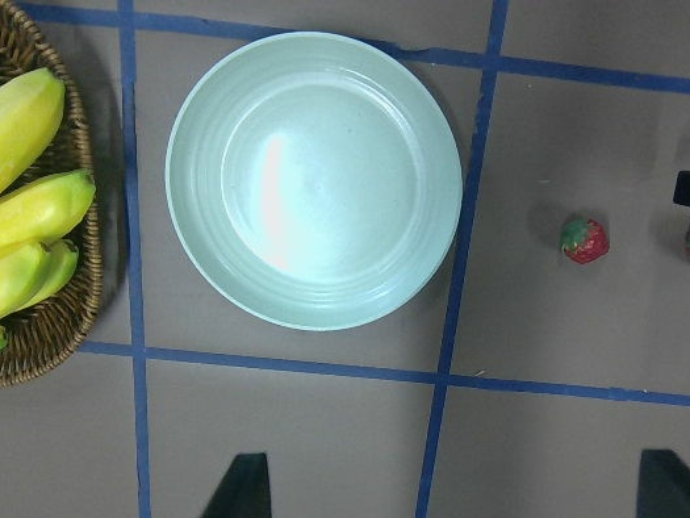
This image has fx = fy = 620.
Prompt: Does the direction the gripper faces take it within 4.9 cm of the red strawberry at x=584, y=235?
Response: No.

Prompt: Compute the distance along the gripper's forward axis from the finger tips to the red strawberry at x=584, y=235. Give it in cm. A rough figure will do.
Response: 28 cm in the pointing direction.

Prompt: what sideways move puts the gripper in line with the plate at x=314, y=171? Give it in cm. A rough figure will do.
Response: Roughly 8 cm to the left for the plate.

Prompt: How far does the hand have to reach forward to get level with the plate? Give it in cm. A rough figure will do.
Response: 29 cm more.

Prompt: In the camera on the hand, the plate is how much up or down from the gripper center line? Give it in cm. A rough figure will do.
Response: 8 cm up relative to the gripper axis.

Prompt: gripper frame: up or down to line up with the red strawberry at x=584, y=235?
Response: The gripper should go up.

